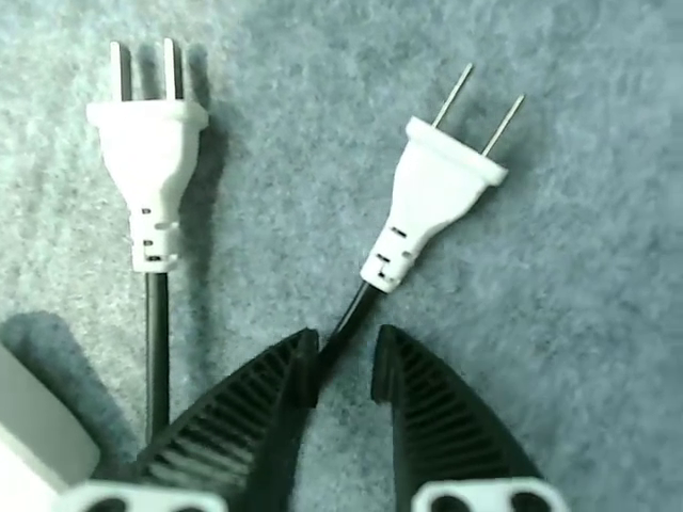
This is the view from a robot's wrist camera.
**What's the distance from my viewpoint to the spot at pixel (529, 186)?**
12.2 centimetres.

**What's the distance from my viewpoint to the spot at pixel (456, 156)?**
11.4 centimetres.

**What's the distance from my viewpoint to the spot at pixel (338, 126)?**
12.5 centimetres.

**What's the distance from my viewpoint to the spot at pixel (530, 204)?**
12.2 centimetres.

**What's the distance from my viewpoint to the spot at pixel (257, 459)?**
8.5 centimetres.

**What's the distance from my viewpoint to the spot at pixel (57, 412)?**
13.5 centimetres.

